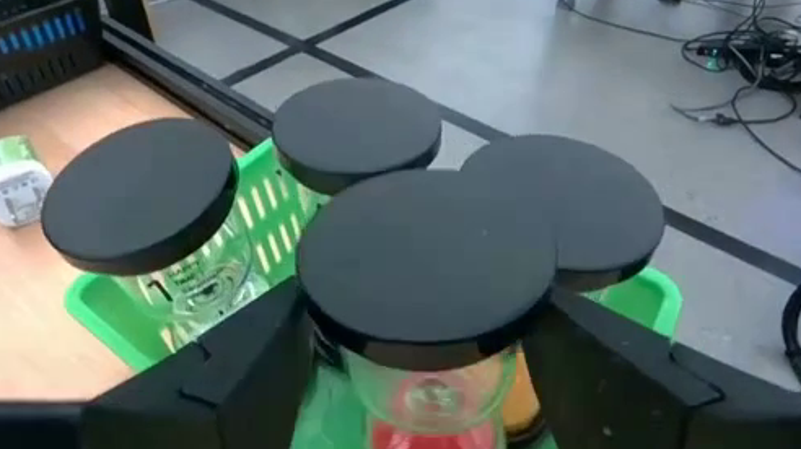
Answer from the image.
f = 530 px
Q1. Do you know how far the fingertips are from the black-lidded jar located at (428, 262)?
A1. The distance separating the black-lidded jar located at (428, 262) from the fingertips is 2.6 centimetres.

